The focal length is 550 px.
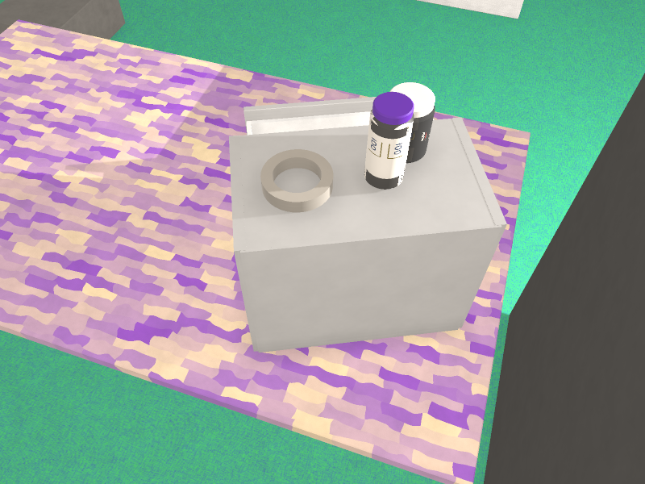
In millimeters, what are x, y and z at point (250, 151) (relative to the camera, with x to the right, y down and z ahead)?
(-120, -150, 918)

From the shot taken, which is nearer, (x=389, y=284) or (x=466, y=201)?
(x=466, y=201)

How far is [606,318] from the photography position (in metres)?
1.045

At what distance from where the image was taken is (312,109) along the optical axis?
1028mm

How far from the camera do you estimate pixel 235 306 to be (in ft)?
3.645

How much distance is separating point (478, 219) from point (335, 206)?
216mm

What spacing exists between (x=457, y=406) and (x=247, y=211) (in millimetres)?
515

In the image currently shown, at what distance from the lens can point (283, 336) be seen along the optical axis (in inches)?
39.85

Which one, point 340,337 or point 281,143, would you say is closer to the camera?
point 281,143

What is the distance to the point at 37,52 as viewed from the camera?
5.314 ft

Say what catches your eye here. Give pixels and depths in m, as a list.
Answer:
- jar (389,139): 0.780 m

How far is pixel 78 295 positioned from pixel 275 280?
49.7 cm

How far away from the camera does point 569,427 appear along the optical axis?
1.083 meters

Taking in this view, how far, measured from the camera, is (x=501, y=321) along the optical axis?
2.073 m

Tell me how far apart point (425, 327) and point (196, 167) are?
672 mm

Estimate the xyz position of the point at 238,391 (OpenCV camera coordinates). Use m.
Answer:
(-0.153, 0.271, 1.004)

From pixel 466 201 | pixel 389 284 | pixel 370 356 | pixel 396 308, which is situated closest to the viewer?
pixel 466 201

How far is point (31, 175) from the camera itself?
52.03 inches
